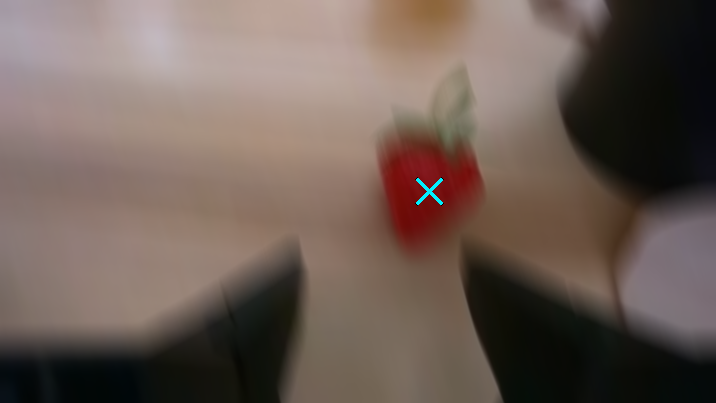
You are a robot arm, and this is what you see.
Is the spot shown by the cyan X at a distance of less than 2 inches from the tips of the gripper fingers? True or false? true
